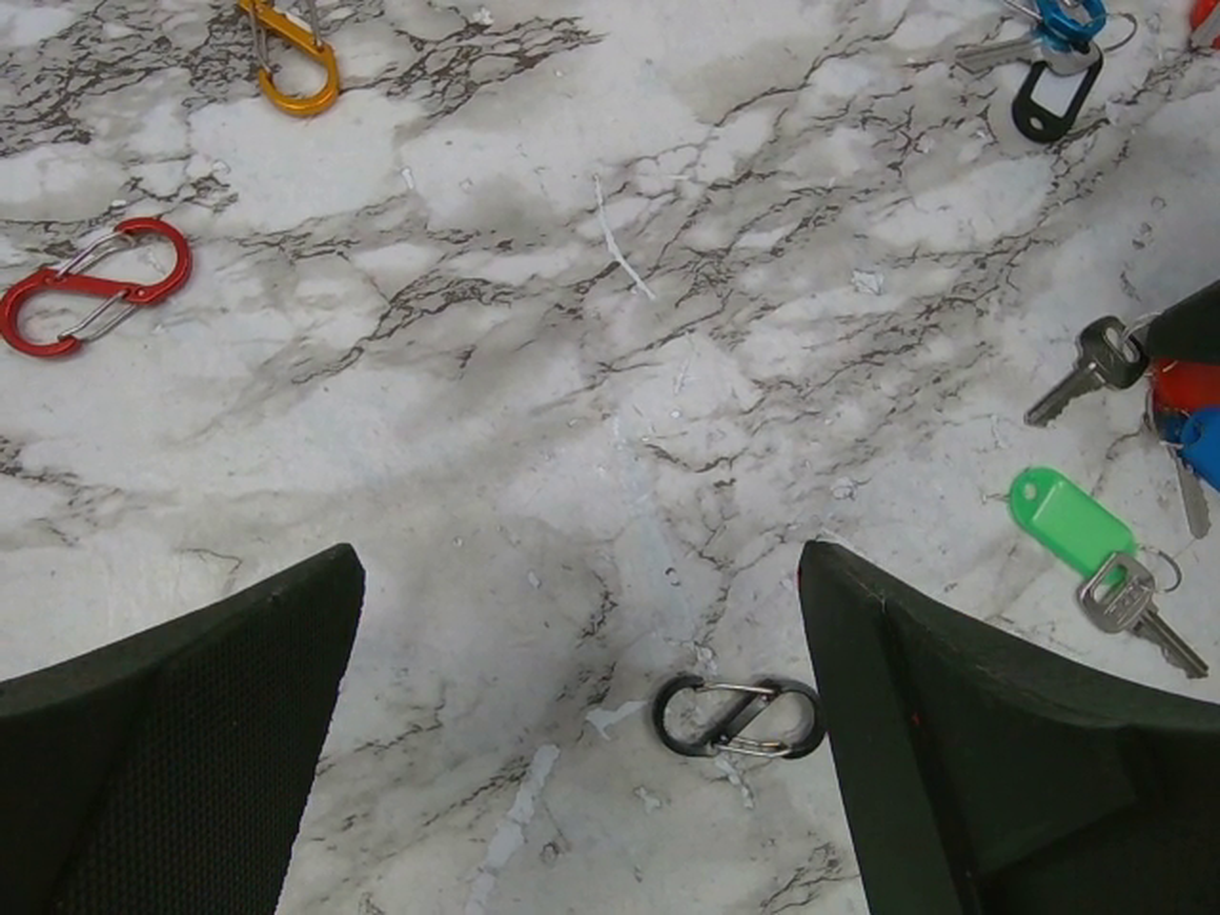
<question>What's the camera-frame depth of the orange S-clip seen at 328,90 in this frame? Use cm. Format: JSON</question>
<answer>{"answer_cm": 21.6}</answer>
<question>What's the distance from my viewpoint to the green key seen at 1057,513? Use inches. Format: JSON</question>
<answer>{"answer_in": 9.5}</answer>
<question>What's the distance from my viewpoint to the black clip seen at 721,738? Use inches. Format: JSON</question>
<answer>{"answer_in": 8.3}</answer>
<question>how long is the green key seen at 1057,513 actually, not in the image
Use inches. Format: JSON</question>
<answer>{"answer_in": 1.6}</answer>
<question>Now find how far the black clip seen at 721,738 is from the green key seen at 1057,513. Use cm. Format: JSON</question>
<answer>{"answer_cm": 13.2}</answer>
